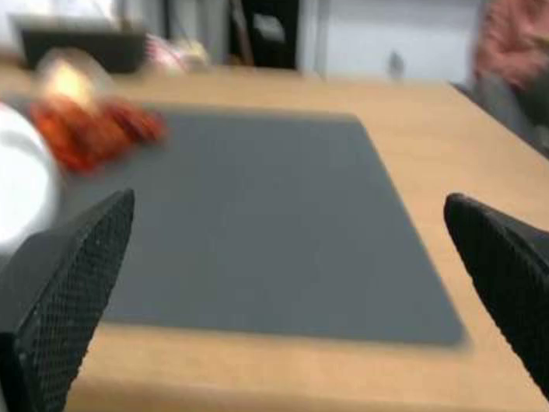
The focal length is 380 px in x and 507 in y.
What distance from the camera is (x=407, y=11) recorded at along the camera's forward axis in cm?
272.9

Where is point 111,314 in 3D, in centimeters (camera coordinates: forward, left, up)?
(25.1, 11.0, -5.5)

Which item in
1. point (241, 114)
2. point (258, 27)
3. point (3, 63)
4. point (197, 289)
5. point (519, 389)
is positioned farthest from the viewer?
point (258, 27)

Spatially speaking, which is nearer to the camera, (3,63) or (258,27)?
(3,63)

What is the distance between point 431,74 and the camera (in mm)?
2888

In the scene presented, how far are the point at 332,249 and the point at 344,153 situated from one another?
177 millimetres

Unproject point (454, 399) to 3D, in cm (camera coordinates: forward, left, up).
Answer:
(22.1, -10.1, -8.2)

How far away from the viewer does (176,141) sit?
0.48 meters

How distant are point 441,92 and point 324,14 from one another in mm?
2085

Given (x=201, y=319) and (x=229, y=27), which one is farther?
(x=229, y=27)

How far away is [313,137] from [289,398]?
1.107 ft

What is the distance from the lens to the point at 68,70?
52.3cm

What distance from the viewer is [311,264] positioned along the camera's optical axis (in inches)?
12.05

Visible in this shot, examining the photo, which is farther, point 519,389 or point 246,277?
point 246,277

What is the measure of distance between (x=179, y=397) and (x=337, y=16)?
2.81 m

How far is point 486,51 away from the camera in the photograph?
1679 mm

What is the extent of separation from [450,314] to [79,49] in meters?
0.70

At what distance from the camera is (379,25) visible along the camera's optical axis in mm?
2763

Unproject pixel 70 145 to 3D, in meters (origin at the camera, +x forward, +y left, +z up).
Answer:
(0.413, 0.230, 0.051)

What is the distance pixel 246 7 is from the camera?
2.60 m

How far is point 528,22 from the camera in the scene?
1.61m

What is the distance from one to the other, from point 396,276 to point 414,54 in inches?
112.57

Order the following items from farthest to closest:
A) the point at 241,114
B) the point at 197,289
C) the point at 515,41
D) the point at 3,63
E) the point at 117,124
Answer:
the point at 515,41 > the point at 3,63 > the point at 241,114 > the point at 117,124 > the point at 197,289
